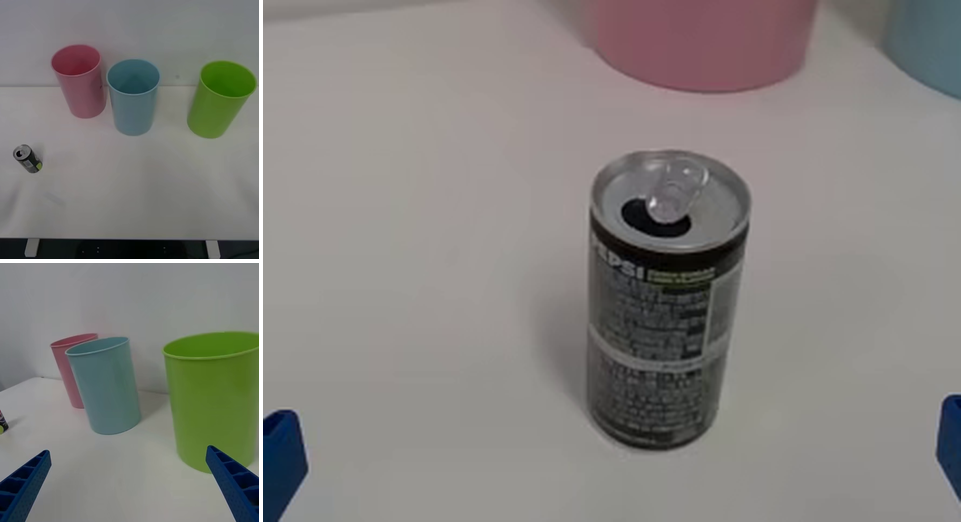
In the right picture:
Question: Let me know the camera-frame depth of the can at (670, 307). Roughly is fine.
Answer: 27 centimeters, roughly.

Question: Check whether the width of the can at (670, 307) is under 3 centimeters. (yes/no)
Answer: no

